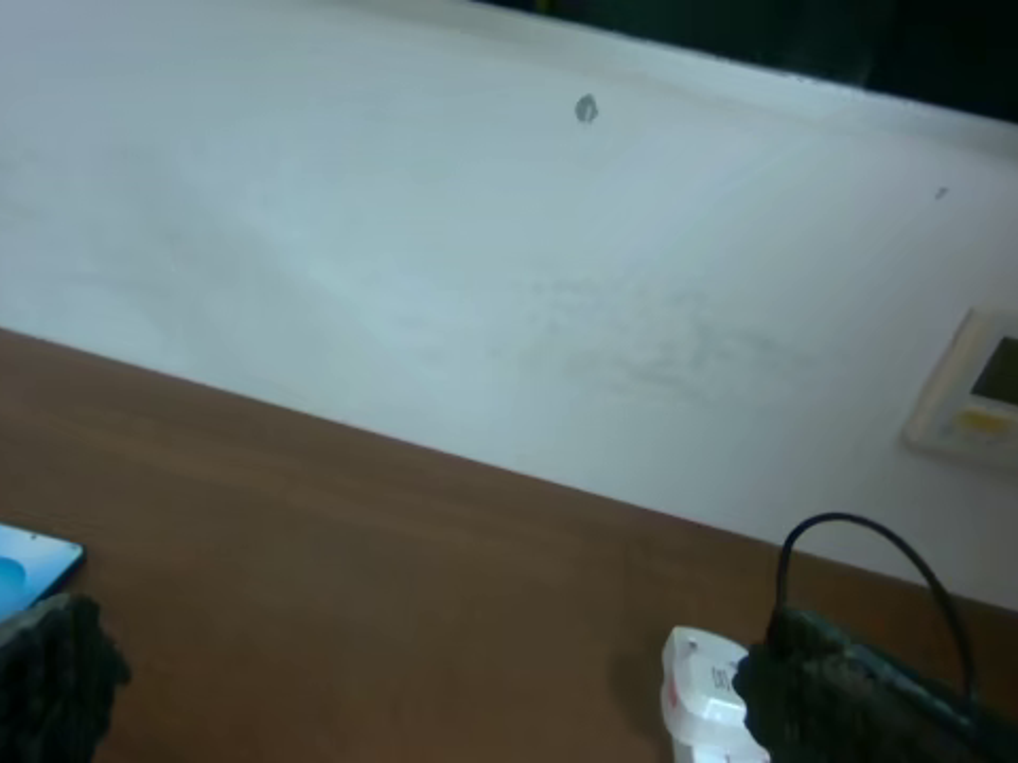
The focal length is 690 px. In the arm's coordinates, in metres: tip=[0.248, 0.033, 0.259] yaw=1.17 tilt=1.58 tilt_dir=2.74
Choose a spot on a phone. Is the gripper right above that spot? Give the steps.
Phone: at (7, 564)
Spot straight below the gripper: below the picture
Error right in the picture ≈ -0.223 m
Error up in the picture ≈ 0.266 m
Picture right, in the arm's axes = (cos(yaw), sin(yaw)) = (cos(1.17), sin(1.17)) = (0.390, 0.921)
Picture up, in the arm's axes = (-sin(yaw), cos(yaw)) = (-0.921, 0.390)
Move = error right × picture right + error up × picture up = -0.223 × (0.390, 0.921) + 0.266 × (-0.921, 0.390) = (-0.332, -0.102) m
Goal = tip + move = (0.248, 0.033) + (-0.332, -0.102) = (-0.084, -0.069) m
Distance to move = √((-0.332)² + (-0.102)²) = 0.347 m
Lined up (within 0.02 m)? 0.347 ≥ 0.02, so no
